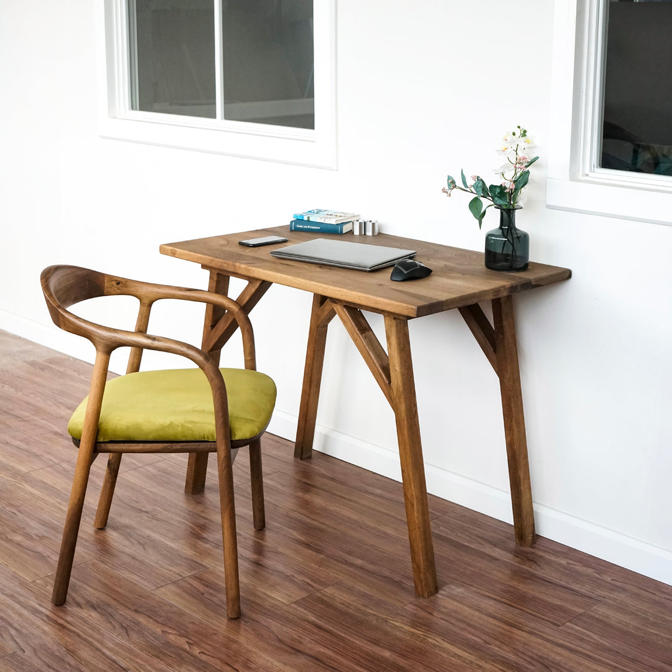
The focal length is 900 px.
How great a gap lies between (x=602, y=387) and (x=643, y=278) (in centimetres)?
32

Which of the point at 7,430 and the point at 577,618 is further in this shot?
the point at 7,430

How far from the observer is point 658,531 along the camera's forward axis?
7.63 feet

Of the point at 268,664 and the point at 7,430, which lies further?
the point at 7,430

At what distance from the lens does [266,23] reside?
10.3ft

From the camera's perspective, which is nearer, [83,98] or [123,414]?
[123,414]

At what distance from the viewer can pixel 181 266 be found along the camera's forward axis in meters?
3.54

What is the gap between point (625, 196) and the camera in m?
2.22

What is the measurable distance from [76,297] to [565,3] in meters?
1.44

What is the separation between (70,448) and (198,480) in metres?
0.62

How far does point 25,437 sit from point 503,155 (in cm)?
194

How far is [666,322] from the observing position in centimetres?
221

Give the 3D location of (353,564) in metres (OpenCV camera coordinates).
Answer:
(0.05, 0.61, 2.39)

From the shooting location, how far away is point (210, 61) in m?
3.38

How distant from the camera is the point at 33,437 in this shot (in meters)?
3.22

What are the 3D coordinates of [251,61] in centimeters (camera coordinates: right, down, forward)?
(-30, -98, 322)

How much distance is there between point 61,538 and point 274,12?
1.86 meters

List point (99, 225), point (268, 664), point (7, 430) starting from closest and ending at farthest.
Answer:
1. point (268, 664)
2. point (7, 430)
3. point (99, 225)

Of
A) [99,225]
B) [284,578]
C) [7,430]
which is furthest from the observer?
[99,225]

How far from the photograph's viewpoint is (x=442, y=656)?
6.57 ft

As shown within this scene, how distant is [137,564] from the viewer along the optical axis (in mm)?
2377

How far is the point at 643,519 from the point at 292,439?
1312mm

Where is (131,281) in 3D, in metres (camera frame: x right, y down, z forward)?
(-0.54, -0.15, 2.40)
